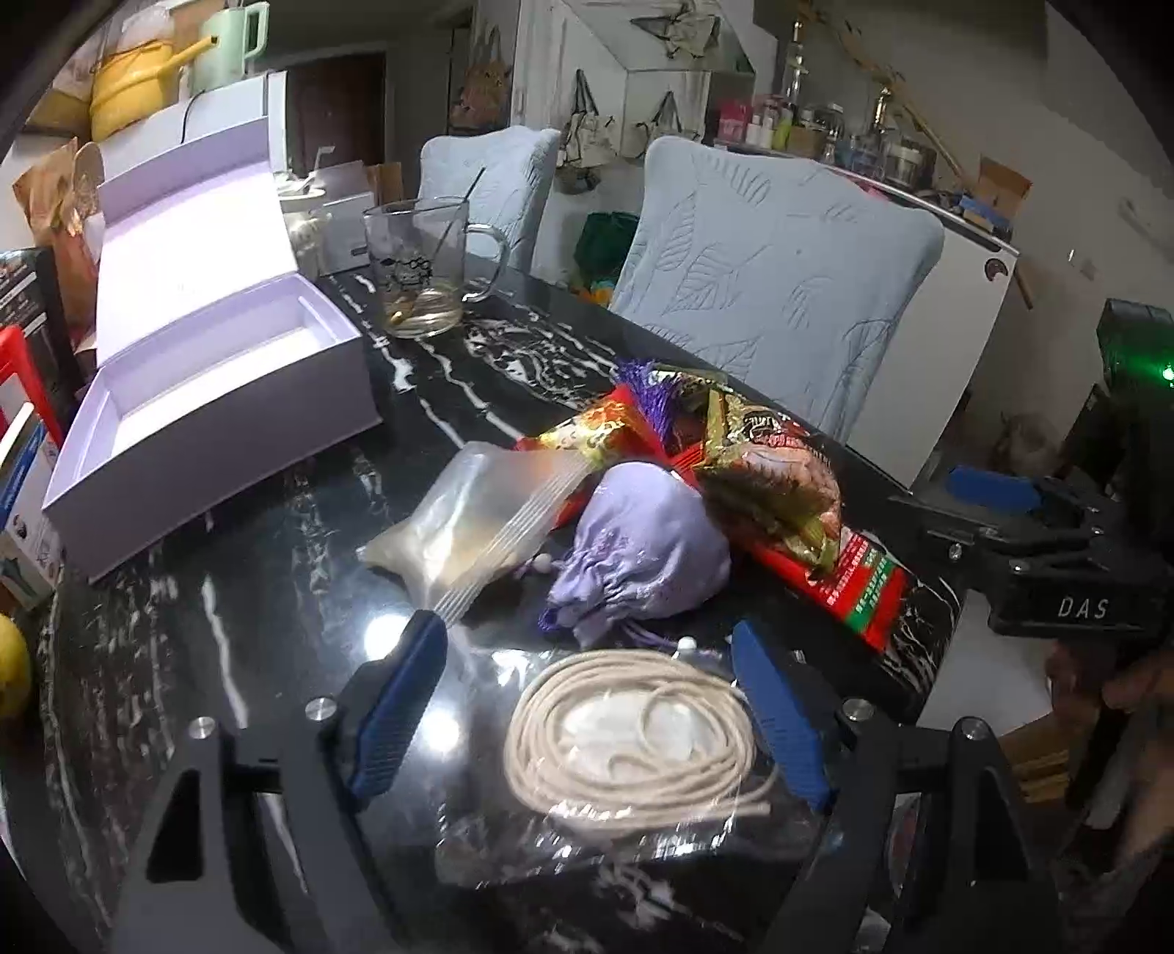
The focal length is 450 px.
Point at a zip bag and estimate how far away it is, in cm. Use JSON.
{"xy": [478, 522], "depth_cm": 15.3}
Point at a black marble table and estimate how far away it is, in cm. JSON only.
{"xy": [243, 586], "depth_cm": 15.9}
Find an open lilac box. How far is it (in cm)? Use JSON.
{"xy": [213, 411], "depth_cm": 16.7}
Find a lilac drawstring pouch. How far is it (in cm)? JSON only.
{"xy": [639, 556], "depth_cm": 15.1}
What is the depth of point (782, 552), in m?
0.182
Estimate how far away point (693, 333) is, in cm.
57.3
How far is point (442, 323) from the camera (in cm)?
33.7
